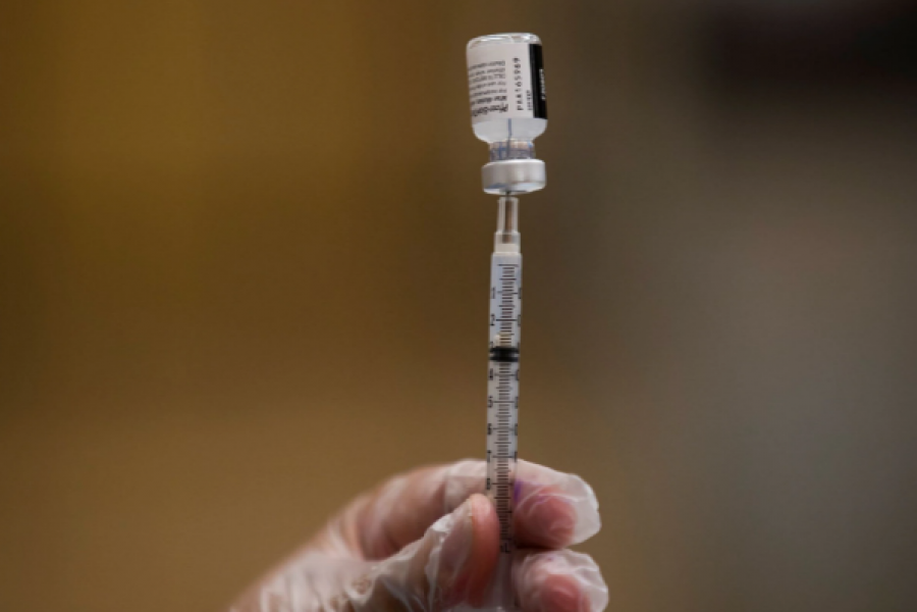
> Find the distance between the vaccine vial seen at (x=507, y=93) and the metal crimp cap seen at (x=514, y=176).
17 mm
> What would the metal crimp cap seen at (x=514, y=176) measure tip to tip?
13 mm
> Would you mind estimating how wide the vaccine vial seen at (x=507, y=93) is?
16 mm
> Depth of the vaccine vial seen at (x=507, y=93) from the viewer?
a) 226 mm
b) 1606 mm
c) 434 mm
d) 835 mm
a) 226 mm
